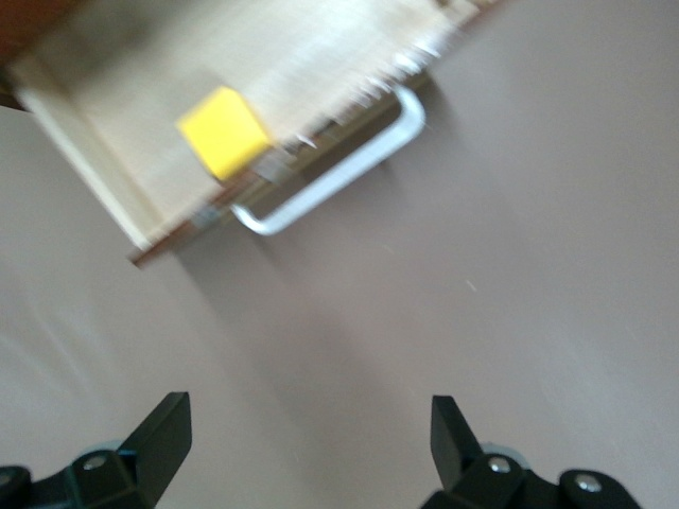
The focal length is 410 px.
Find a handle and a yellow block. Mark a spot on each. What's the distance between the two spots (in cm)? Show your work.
Handle: pixel (408, 124), depth ≈ 31.9 cm
Yellow block: pixel (223, 129), depth ≈ 30.1 cm
Offset across the image ≈ 14.0 cm
Depth offset = 31.9 − 30.1 = 1.8 cm
Straight-line distance = √(offset across the image² + depth offset²) = √(14.0² + 1.8²) = 14.1 cm
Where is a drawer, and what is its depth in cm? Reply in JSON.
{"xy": [107, 80], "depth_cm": 34.2}
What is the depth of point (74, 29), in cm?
33.2
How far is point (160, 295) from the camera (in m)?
0.50
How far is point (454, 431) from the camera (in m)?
0.12
